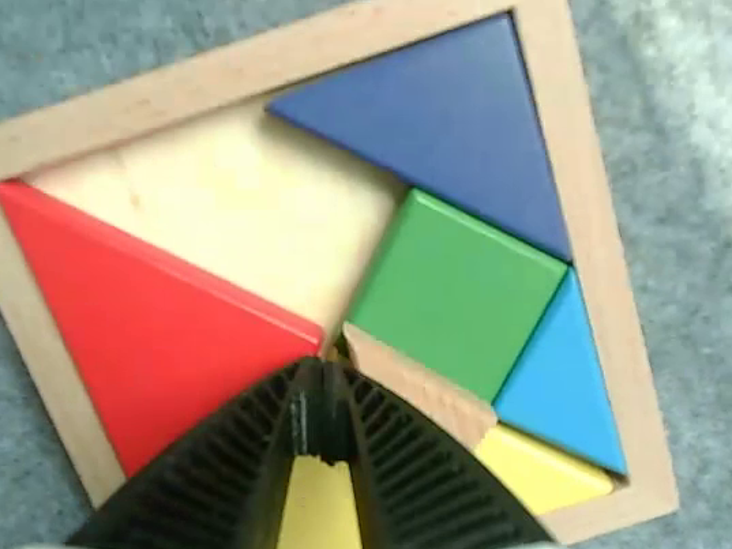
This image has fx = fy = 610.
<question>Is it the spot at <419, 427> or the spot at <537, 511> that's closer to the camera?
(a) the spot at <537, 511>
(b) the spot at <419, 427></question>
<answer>b</answer>
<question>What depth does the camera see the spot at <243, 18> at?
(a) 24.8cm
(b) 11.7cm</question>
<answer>b</answer>
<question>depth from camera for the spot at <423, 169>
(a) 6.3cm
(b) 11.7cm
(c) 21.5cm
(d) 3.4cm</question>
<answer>b</answer>
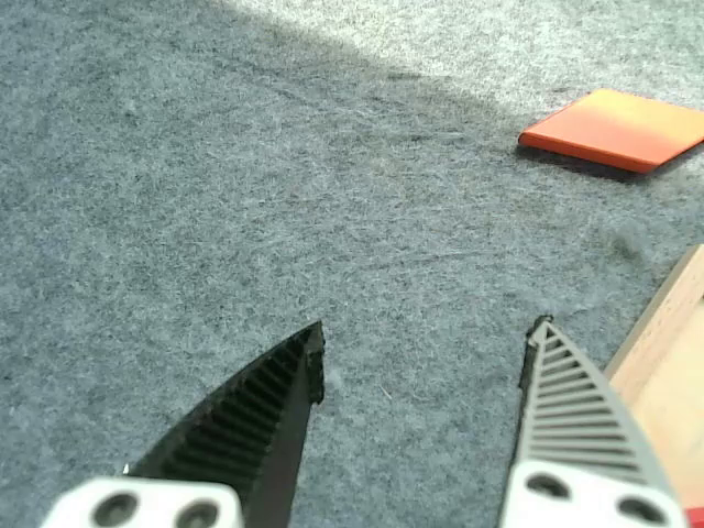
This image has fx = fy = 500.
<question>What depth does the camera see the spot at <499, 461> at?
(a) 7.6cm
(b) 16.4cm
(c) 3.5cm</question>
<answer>b</answer>
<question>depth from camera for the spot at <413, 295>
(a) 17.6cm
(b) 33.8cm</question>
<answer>a</answer>
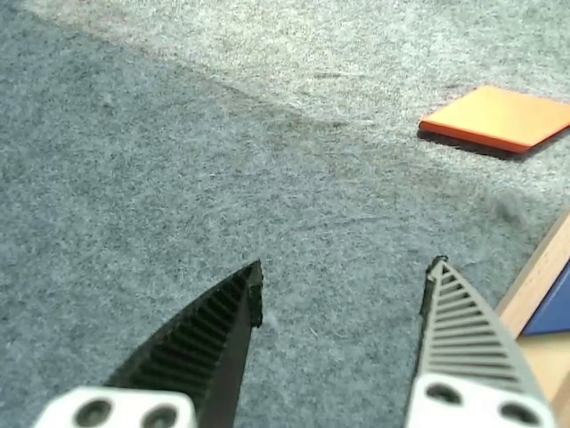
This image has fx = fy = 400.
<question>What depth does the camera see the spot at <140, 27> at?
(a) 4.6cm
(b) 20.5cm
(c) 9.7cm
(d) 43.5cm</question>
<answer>b</answer>
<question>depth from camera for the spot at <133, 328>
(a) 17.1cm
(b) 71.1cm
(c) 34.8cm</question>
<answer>a</answer>
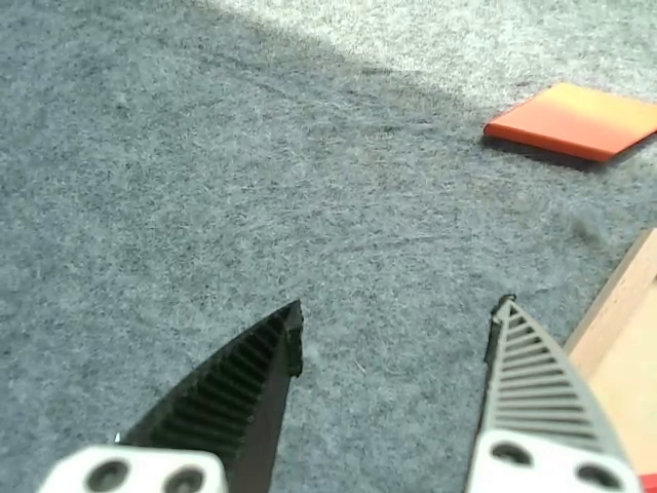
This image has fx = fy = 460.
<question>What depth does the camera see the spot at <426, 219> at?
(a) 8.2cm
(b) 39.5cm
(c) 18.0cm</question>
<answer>c</answer>
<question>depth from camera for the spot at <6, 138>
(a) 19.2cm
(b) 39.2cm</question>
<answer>a</answer>
